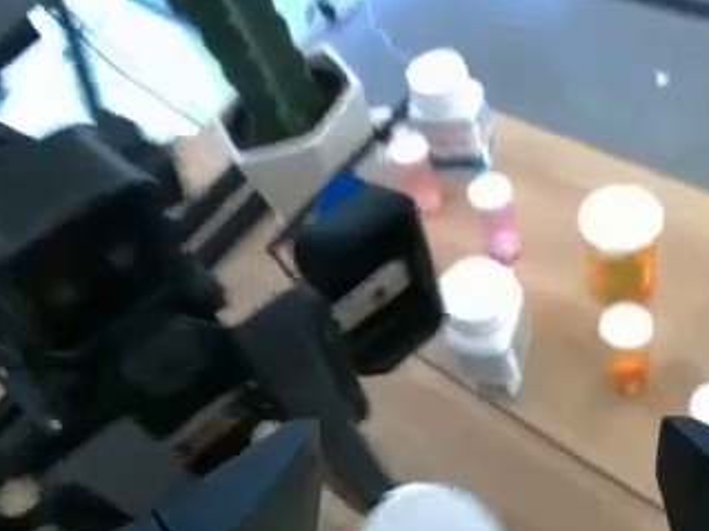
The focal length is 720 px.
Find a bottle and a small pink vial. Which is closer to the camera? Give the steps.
Bottle: at (485, 301), depth ≈ 37.0 cm
Small pink vial: at (405, 167), depth ≈ 47.4 cm
Comparison: 37.0 < 47.4
Closer: bottle
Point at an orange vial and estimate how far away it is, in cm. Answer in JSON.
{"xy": [627, 323], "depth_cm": 36.7}
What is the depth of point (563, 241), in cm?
47.7
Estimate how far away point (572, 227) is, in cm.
48.1
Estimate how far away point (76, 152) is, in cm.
18.2
